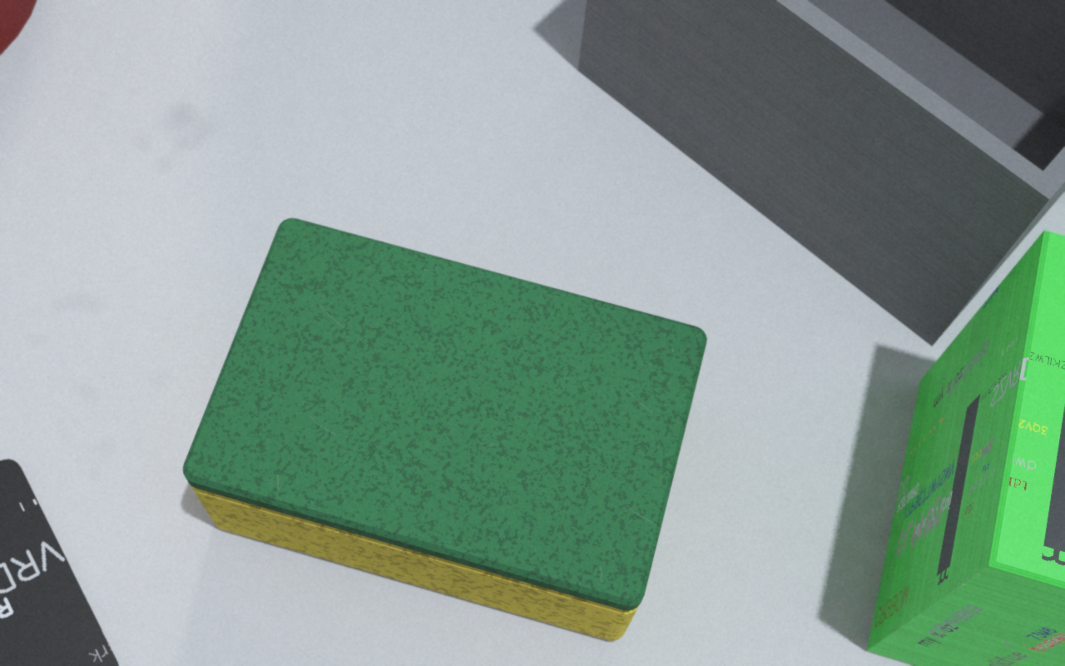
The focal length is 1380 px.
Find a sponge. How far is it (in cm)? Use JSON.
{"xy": [448, 427], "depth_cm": 26.1}
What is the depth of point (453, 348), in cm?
26.8
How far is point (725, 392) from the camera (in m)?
0.305
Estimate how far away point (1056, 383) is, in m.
0.229
